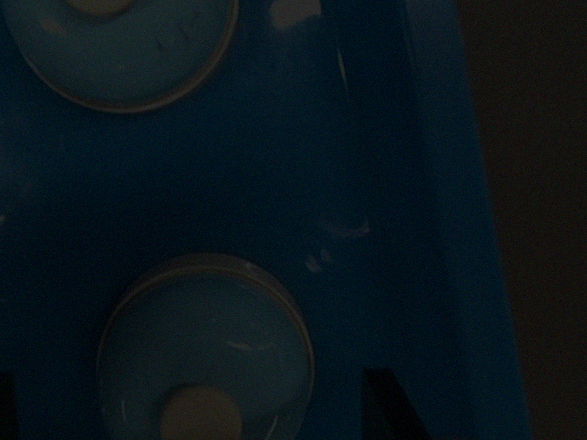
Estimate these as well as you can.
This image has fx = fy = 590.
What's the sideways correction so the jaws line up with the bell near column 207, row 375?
Right by 0.006 m.
